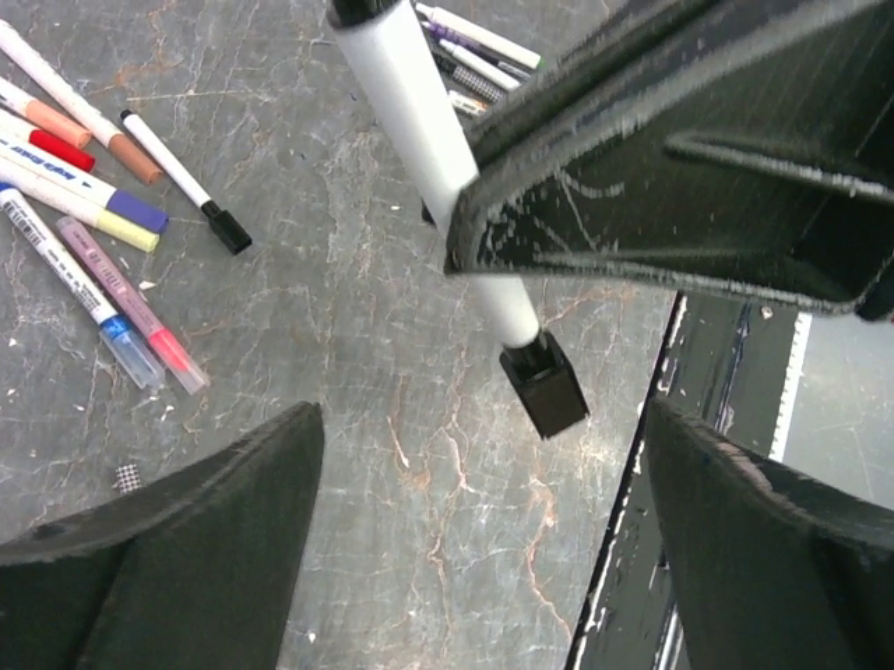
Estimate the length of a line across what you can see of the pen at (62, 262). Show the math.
True size ≈ 13.6 cm
Edges: (1, 182), (157, 387)
Apparent size = √((157 - 1)² + (387 - 182)²) = 258 px
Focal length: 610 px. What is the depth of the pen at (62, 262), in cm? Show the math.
Distance = focal length · true size / apparent size = 610 · 13.6 / 258 = 32.2 cm
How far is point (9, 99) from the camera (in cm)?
33.1
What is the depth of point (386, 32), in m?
0.07
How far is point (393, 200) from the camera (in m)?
0.41
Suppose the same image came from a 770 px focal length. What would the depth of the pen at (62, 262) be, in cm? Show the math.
Distance = focal length · true size / apparent size = 770 · 13.6 / 258 = 40.6 cm
